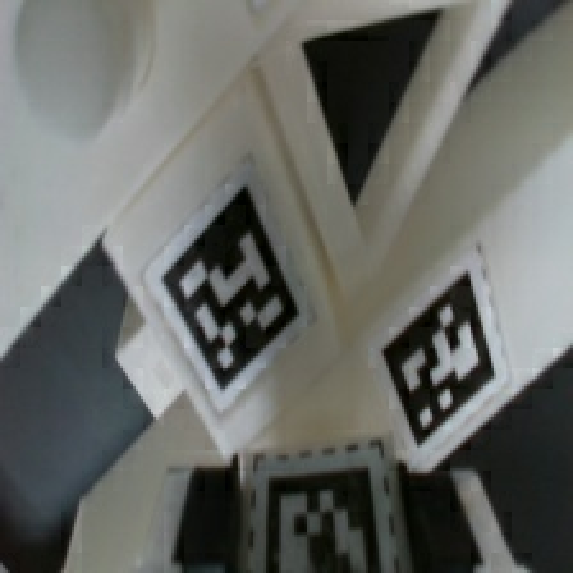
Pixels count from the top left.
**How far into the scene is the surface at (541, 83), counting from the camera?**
9.2 cm.

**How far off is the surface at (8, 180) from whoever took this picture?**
That's 7.0 cm.

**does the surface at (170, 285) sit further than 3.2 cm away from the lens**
yes

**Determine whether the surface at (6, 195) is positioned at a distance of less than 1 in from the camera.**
no

